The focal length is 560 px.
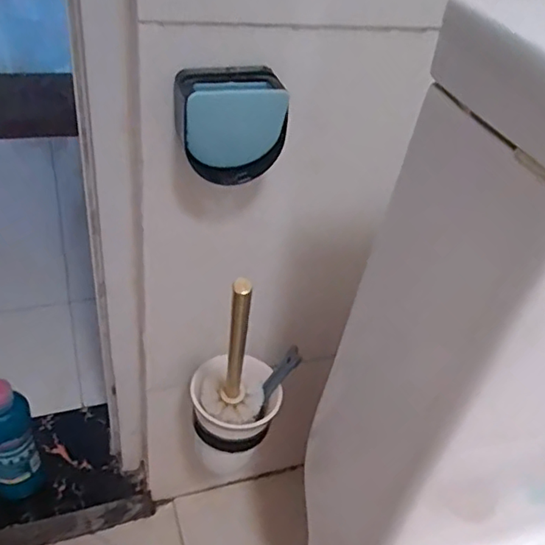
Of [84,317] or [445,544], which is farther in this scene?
[84,317]

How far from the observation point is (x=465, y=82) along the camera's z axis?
0.30m

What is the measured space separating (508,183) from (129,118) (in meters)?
0.34

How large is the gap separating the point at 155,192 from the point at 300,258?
18.4 centimetres

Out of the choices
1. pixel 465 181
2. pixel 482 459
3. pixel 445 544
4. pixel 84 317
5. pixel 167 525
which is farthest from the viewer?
pixel 84 317

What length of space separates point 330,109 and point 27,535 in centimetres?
70.2

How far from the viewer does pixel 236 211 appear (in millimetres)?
572

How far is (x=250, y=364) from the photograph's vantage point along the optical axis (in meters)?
0.67

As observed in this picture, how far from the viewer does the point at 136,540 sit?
83.8 cm

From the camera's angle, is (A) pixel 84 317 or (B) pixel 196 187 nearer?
(B) pixel 196 187

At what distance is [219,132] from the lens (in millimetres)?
459

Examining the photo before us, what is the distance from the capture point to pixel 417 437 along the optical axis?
365 millimetres

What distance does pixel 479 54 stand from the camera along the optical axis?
0.932 ft

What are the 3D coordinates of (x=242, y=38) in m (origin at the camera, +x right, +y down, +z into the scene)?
(-0.024, -0.190, 0.458)

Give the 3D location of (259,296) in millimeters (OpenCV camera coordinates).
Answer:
(-15, 28, 654)

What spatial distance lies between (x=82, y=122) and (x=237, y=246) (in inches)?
7.65

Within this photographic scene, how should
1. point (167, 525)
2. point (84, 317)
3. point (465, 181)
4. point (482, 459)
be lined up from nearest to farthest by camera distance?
point (465, 181) → point (482, 459) → point (167, 525) → point (84, 317)

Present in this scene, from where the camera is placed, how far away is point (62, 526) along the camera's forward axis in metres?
0.81

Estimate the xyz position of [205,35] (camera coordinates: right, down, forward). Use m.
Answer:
(-0.053, -0.186, 0.443)

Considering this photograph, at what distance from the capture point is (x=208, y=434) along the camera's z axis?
0.63m

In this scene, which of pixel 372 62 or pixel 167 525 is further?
pixel 167 525

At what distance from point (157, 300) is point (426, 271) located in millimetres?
356

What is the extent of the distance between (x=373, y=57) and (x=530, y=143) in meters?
0.28
